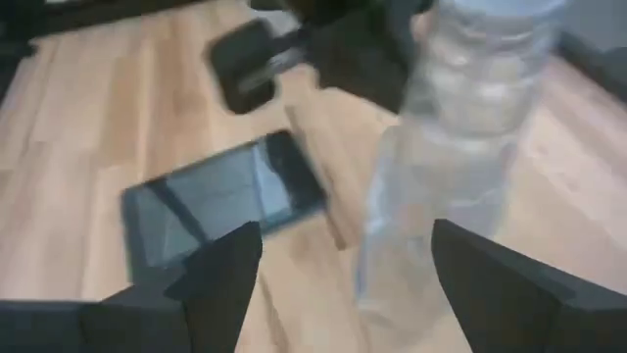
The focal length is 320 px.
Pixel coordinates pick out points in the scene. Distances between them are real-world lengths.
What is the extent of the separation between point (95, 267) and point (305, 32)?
27.4cm

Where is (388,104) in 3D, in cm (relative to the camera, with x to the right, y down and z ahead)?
(4.5, -4.6, 20.0)

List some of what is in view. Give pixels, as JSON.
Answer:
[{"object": "bottle", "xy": [460, 127]}]

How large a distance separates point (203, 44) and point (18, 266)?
1.211ft

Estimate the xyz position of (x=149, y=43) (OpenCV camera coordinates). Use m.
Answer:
(-0.270, -0.218, 0.511)

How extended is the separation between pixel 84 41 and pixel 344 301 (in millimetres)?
594

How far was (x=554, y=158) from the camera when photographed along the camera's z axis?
0.321m

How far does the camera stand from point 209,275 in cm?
6.8

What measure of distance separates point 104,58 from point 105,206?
29.7cm

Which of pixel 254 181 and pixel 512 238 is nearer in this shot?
pixel 512 238

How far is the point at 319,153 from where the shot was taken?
0.347 metres

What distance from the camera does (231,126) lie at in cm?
38.2

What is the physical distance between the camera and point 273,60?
0.194m

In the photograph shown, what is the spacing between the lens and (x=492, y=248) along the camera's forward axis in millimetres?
82

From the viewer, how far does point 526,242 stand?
0.890ft

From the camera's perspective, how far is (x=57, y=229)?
1.027 feet

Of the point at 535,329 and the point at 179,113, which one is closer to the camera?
the point at 535,329

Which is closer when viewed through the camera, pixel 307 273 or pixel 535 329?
pixel 535 329
